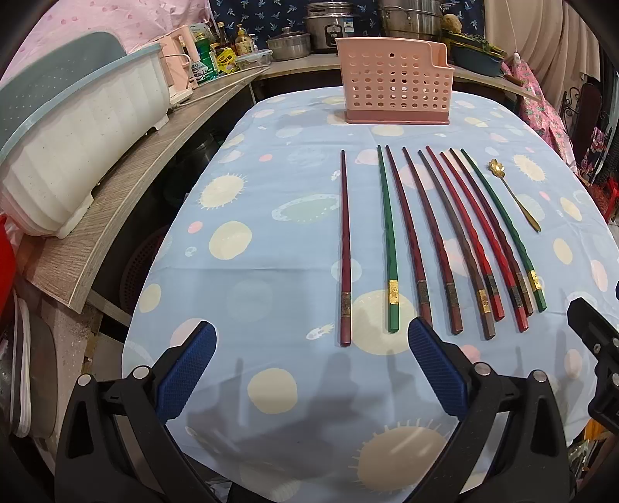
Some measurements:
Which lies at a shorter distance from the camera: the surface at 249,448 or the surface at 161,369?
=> the surface at 161,369
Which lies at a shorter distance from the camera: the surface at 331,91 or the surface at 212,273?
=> the surface at 212,273
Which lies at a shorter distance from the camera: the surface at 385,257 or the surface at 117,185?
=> the surface at 385,257
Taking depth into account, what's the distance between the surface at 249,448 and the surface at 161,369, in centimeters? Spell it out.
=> ten centimetres
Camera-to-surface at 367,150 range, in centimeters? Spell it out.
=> twenty-nine centimetres
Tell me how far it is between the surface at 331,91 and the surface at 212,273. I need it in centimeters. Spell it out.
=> fifty centimetres
